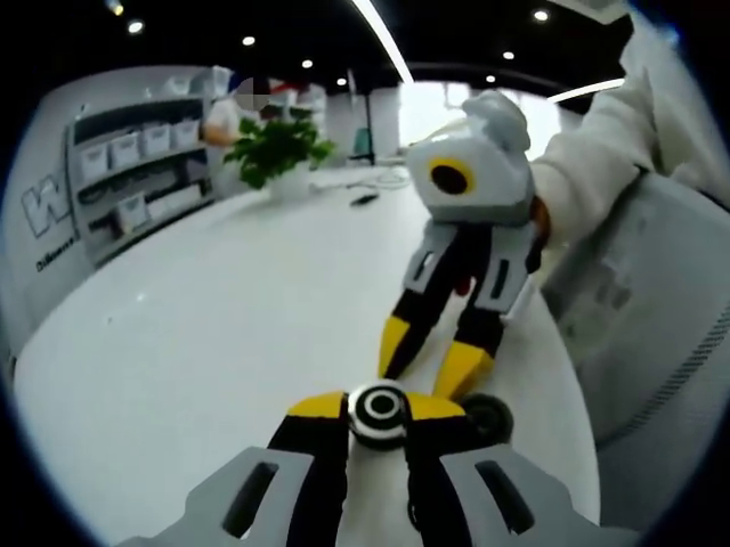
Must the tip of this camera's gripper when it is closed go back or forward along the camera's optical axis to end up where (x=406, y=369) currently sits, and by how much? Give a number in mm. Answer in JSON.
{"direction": "forward", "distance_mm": 52}

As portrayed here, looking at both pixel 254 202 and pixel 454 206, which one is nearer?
pixel 454 206

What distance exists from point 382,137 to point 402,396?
195.25 inches

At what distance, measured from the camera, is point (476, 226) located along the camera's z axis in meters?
0.16

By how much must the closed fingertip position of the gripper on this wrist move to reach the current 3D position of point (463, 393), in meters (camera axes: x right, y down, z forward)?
(0.050, 0.008, 0.006)

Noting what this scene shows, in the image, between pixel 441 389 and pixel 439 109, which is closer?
pixel 441 389

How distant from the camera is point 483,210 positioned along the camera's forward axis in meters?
0.14

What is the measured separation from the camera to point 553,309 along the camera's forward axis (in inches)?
9.04

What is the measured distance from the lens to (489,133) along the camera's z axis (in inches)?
4.19

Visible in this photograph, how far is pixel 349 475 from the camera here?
10.1 centimetres

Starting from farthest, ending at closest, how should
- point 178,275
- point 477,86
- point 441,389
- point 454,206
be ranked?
point 477,86 > point 178,275 > point 454,206 > point 441,389

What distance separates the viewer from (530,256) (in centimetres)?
12.3

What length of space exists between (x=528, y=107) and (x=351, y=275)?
566.2 centimetres

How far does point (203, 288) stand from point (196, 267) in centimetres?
10.4

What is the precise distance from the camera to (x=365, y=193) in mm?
747

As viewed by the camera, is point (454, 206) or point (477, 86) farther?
point (477, 86)

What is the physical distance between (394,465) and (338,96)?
5.27m

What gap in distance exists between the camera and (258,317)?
22.8 cm

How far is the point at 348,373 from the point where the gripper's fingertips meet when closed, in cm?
5.6

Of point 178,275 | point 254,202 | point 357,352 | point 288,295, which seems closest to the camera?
point 357,352

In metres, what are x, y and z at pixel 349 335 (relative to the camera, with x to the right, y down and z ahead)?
(-0.018, 0.048, 0.202)

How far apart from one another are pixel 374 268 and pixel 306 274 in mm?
87

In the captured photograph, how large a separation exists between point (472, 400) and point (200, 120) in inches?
110.40

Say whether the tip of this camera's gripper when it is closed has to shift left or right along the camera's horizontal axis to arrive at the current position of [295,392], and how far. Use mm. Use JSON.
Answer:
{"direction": "left", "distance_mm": 56}

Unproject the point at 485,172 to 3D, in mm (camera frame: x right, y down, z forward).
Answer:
(63, -59, 114)

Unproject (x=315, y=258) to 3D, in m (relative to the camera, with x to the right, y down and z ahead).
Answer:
(-0.079, -0.031, 0.341)

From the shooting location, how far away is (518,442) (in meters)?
0.10
